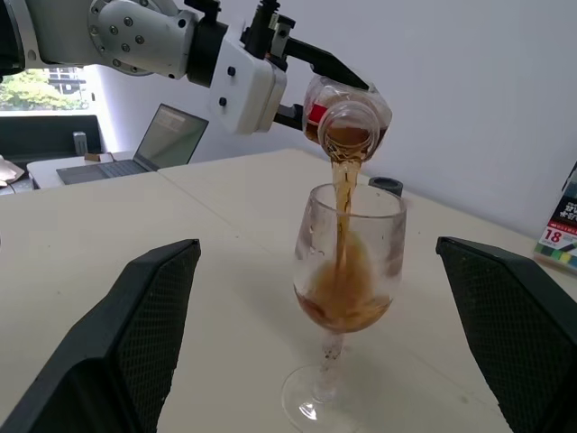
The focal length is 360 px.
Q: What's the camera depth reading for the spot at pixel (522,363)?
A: Maybe 68 millimetres.
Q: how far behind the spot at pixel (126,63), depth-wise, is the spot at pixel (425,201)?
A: The spot at pixel (425,201) sits 414 millimetres further back.
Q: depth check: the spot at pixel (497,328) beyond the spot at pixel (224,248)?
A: No
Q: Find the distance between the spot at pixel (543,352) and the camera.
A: The depth is 63 millimetres.
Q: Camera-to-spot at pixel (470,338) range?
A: It's roughly 86 millimetres from the lens.
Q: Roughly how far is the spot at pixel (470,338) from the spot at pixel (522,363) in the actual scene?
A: Estimated: 19 millimetres.
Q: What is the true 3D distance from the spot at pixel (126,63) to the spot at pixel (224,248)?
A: Roughly 264 millimetres.
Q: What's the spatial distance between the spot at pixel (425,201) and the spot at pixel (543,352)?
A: Close to 638 millimetres.
